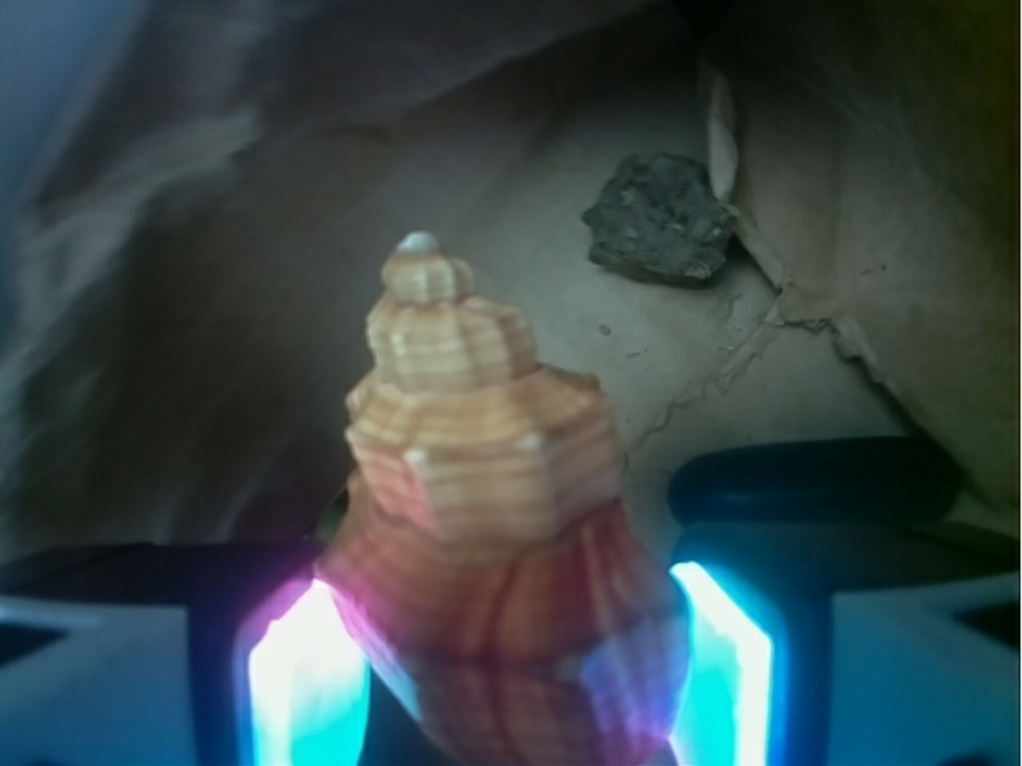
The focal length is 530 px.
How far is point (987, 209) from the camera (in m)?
0.13
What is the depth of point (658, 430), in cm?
14.7
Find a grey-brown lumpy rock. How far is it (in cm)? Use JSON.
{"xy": [660, 217], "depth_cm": 12.3}
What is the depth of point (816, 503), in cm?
12.7
